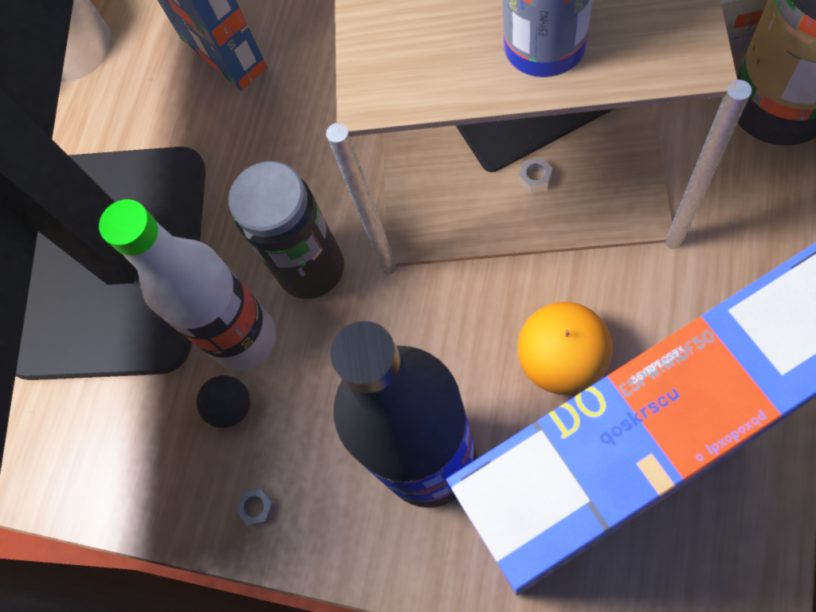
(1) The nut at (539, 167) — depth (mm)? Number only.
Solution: 718
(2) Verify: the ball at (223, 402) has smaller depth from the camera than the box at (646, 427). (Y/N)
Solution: N
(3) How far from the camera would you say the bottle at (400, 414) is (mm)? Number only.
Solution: 433
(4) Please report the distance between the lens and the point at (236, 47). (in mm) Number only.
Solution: 754
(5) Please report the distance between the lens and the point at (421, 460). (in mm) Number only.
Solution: 467
